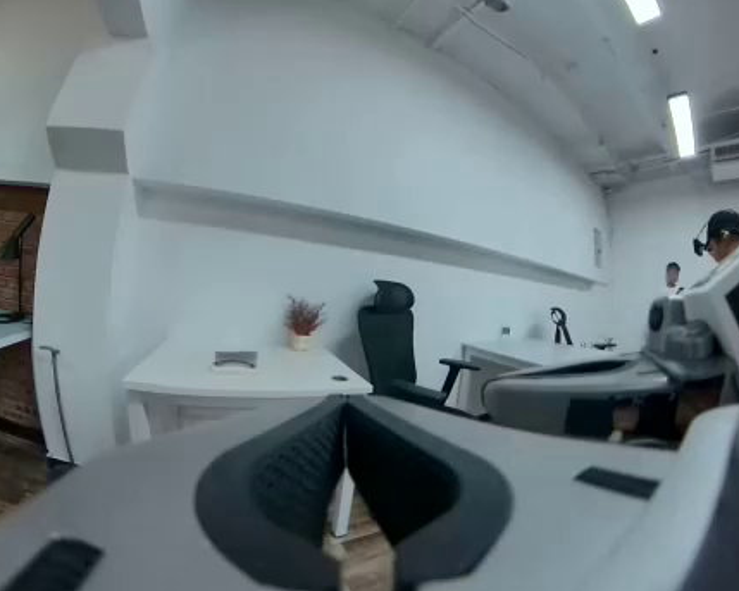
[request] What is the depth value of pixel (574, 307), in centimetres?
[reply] 306 cm
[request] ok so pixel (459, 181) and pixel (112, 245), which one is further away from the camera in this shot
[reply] pixel (459, 181)
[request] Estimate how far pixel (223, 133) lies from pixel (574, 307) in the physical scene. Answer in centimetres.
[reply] 415 cm
